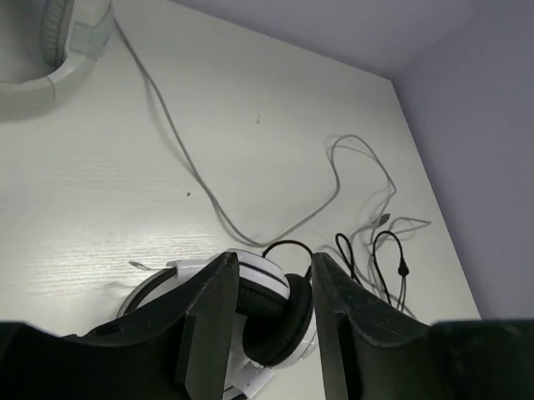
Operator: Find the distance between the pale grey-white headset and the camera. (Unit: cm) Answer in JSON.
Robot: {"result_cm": 35.0}
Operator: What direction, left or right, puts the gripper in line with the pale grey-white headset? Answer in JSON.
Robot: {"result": "left"}
